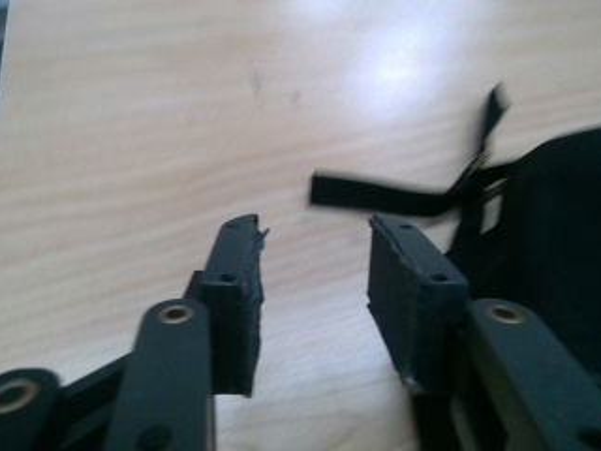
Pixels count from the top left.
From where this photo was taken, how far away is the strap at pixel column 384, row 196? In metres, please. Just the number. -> 0.207
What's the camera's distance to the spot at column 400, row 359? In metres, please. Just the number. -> 0.084
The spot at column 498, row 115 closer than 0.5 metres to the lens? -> yes
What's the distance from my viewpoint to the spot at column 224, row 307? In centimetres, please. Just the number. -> 7.6
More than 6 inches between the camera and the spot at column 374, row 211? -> yes
